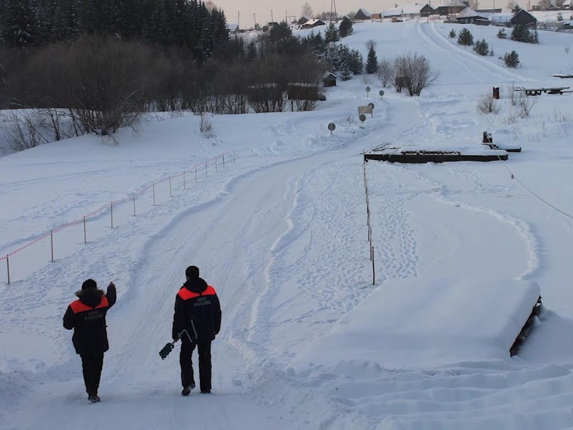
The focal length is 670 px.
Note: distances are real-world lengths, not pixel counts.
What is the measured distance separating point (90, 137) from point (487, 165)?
954 inches

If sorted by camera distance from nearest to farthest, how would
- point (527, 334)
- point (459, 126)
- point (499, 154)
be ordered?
point (527, 334) < point (499, 154) < point (459, 126)

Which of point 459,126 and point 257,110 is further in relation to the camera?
point 257,110

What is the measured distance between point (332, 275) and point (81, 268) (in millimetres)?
5812

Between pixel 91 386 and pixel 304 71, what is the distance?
6009 centimetres

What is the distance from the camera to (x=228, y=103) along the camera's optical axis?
191 ft

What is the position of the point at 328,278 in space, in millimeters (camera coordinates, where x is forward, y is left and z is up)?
(14512, -919, -1373)

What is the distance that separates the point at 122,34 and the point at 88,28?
3.81m

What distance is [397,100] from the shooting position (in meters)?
62.8

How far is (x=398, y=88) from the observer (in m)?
71.4

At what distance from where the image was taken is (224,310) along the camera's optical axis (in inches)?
504

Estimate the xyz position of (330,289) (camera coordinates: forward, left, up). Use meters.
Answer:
(13.72, -0.92, -1.53)

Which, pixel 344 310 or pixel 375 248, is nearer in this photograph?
pixel 344 310

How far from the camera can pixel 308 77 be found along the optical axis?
213ft

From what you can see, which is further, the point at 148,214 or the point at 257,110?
the point at 257,110

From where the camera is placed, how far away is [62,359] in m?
10.4

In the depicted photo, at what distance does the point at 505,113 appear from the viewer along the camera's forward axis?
44959mm

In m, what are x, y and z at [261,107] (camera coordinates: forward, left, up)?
(58.78, 2.18, 9.45)

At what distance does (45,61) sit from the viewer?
164 feet

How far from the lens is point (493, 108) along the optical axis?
46.6 meters

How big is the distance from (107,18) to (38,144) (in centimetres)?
3330

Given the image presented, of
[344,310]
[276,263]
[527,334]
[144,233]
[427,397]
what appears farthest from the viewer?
[144,233]

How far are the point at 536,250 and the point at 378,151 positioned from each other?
18.1 m
